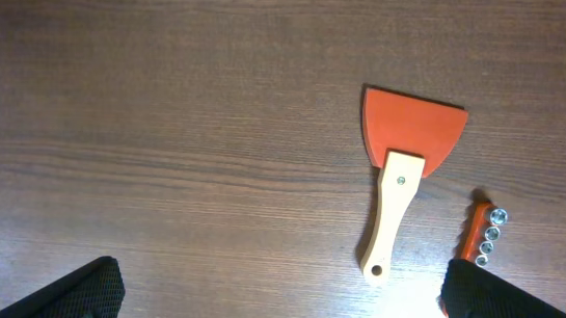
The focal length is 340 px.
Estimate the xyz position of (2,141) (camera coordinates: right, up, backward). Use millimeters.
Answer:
(-286, 18, -337)

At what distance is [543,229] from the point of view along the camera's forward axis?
0.331 metres

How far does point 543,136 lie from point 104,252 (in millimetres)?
450

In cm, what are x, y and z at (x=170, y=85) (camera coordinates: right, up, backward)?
(-11.0, 7.2, -32.7)

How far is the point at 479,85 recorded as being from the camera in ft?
1.046

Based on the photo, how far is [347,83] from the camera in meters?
0.322

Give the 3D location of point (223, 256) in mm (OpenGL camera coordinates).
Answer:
(-60, -98, -342)

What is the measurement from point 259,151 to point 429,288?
0.218m

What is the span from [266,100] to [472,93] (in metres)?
0.196

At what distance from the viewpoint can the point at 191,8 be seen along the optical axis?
32.0 cm

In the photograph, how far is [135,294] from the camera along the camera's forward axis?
0.349 metres

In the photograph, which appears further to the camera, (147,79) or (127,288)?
(127,288)

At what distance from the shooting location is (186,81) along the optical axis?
0.326 metres

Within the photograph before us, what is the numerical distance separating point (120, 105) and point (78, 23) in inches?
3.56

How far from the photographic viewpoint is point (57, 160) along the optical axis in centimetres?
33.7

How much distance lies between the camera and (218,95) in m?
0.327

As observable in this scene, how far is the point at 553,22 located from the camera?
1.023 ft

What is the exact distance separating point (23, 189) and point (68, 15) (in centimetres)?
18.3

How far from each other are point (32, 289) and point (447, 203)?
43.4cm
